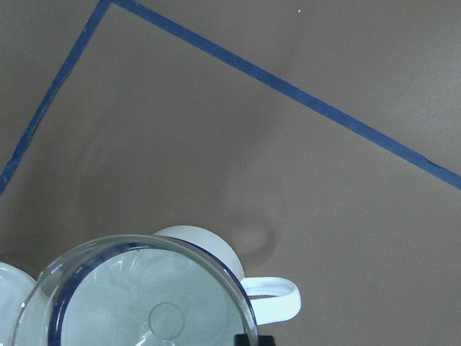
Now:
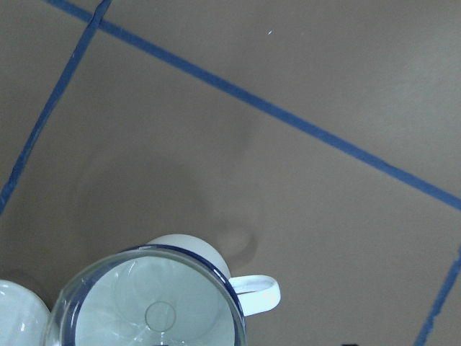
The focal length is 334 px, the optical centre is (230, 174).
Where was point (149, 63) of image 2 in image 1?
[166, 39]
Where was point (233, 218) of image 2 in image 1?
[250, 212]
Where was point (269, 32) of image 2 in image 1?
[299, 11]
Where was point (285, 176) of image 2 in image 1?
[310, 168]
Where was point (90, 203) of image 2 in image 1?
[96, 188]
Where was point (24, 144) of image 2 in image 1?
[29, 122]
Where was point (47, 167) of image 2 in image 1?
[52, 147]
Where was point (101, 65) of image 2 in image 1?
[115, 40]
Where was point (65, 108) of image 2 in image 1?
[75, 85]
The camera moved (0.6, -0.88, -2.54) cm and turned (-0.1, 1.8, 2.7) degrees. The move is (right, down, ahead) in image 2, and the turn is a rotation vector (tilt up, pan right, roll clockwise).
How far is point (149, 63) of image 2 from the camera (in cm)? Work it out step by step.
Same point in image 1: (166, 39)
Lens distortion: small
Without the rotation = (166, 39) rotated by (0.1, -1.8, -2.7) degrees = (149, 41)
Parallax in y = 41 − 63 = -22 px
Pixels from centre = 41 − 174 = -133 px
Depth = (focal length × move down − pixels from centre × move ahead) ÷ parallax = (334 × (-0.88) − (-133) × (-2.54)) ÷ (-22) = (-293.92 − 337.82) ÷ (-22) = -631.74 ÷ (-22) = 28.7 cm
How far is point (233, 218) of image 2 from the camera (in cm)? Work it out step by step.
Same point in image 1: (250, 212)
Lens distortion: small
Without the rotation = (250, 212) rotated by (0.1, -1.8, -2.7) degrees = (241, 211)
Parallax in x = 241 − 233 = 8 px, too small to triangulate
Estimated depth ≈ 28.8 cm
